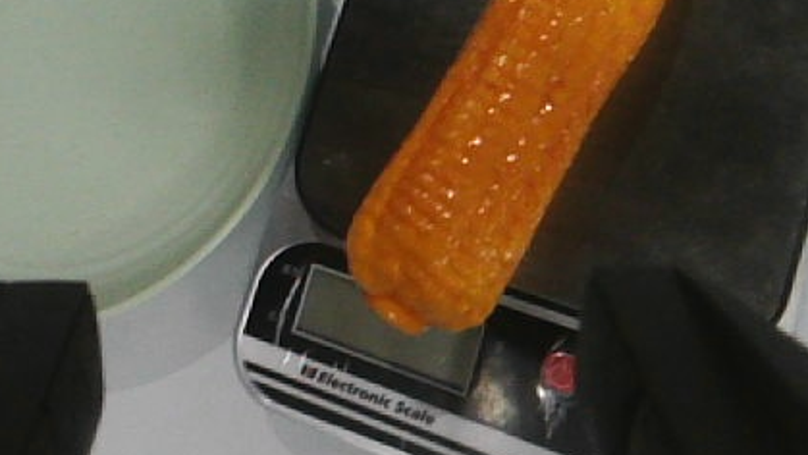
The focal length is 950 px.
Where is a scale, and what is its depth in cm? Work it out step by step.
Location: (697, 172)
Endpoints: (324, 65), (806, 222)
Span in the image = sqrt((806 - 324)^2 + (222 - 65)^2) = 507 px
Actual span: about 13.5 cm
Depth = focal length * actual span / span in the image = 950 * 13.5 / 507 = 25.3 cm
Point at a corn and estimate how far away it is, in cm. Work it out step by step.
Location: (440, 236)
Endpoints: (464, 48), (591, 124)
Span in the image = sqrt((591 - 464)^2 + (124 - 48)^2) = 148 px
Actual span: about 3.6 cm
Depth = focal length * actual span / span in the image = 950 * 3.6 / 148 = 23.1 cm
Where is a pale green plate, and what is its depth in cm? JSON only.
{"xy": [54, 18], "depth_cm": 33.9}
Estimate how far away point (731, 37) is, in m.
0.257
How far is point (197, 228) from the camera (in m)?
0.305
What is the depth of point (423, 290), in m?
0.229
